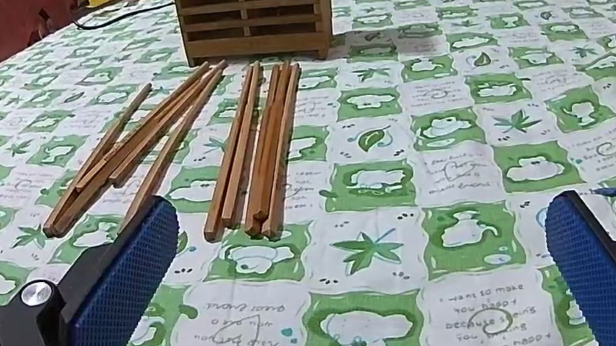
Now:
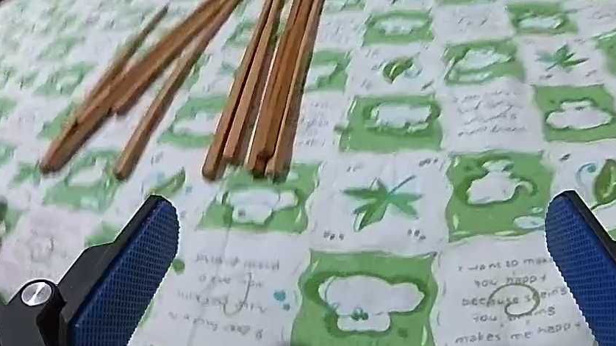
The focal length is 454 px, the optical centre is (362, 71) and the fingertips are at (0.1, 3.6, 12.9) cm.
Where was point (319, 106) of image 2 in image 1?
[304, 174]
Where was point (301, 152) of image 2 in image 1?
[291, 214]
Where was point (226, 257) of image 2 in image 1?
[234, 303]
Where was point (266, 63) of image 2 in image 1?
[251, 136]
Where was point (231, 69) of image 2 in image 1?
[219, 143]
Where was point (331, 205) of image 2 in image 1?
[324, 256]
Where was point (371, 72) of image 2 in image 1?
[348, 143]
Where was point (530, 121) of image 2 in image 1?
[492, 177]
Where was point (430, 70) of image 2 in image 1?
[400, 139]
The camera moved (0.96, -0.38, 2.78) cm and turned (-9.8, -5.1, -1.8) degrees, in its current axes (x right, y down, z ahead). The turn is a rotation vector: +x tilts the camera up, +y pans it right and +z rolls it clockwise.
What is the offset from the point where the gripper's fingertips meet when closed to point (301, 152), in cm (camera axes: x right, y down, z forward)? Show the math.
In image 1: (291, 214)
Lens distortion: too large to triangulate
Depth ~ 18.3 cm
Right of the camera = (x - centre x) * depth / focal length = (301 - 362) * 18.3 / 454 = -2.5 cm
Down from the camera = (y - centre y) * depth / focal length = (152 - 71) * 18.3 / 454 = 3.3 cm
From the fingertips = (right, down, depth) - fingertips = (-2.5, 3.3, 18.3) - (0.1, 3.6, 12.9) = (-2.6, -0.3, 5.4) cm
Between the fingers? no
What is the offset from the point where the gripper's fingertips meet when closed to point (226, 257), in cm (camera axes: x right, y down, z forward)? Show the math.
In image 1: (234, 303)
Lens distortion: significant, but it mostly cancels in the depth
Without the rotation = (234, 303) rotated by (9.8, 5.1, 1.8) degrees = (278, 205)
Parallax in x = 278 - 226 = 52 px
Pixels from centre = 278 - 362 = -84 px
Depth = (focal length * move right - pixels from centre * move ahead) / parallax = (454 * 0.96 - (-84) * 2.78) / 52 = (435.84 - (-233.52)) / 52 = 669.36 / 52 = 12.9 cm
Right of the camera ~ -4.3 cm
Down from the camera ~ 5.8 cm
From the fingertips = (right, down, depth) - fingertips = (-4.3, 5.8, 12.9) - (0.1, 3.6, 12.9) = (-4.4, 2.2, 0.0) cm
Between the fingers? no
